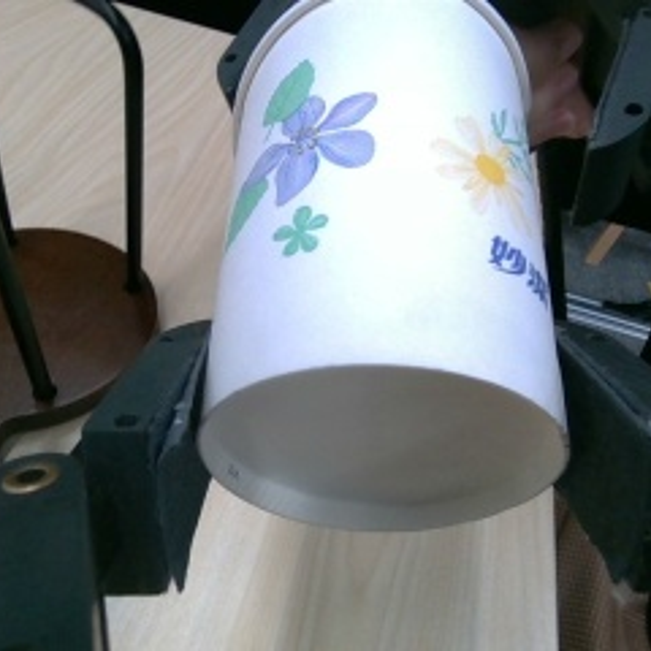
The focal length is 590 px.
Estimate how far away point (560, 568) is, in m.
0.287
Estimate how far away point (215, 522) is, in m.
0.209
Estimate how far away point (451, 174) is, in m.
0.077
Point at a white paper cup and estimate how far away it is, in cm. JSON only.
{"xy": [381, 427], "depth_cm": 7.3}
